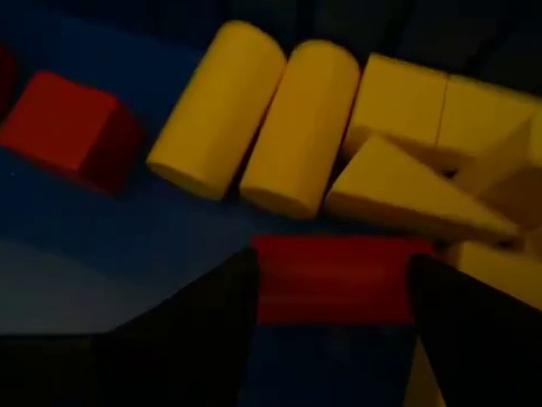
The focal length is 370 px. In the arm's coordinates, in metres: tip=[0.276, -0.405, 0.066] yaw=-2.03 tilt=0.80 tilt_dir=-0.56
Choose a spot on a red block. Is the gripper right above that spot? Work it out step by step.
Red block: at (337, 282)
Going straight down, the gripper lands at: (334, 268)
Gap right in the picture ≈ 0.001 m
Gap up in the picture ≈ -0.004 m
Picture right, in the arm's axes = (cos(yaw), sin(yaw)) = (cos(-2.03), sin(-2.03)) = (-0.443, -0.896)
Picture up, in the arm's axes = (-sin(yaw), cos(yaw)) = (0.896, -0.443)
Move = gap right · picture right + gap up · picture up = 0.001 · (-0.443, -0.896) + (-0.004) · (0.896, -0.443) = (-0.004, 0.001) m
Target = tip + move = (0.276, -0.405) + (-0.004, 0.001) = (0.272, -0.404) m
Distance to move = √((-0.004)² + 0.001²) = 0.004 m
Lined up (within 0.02 m)? 0.004 < 0.02, so yes
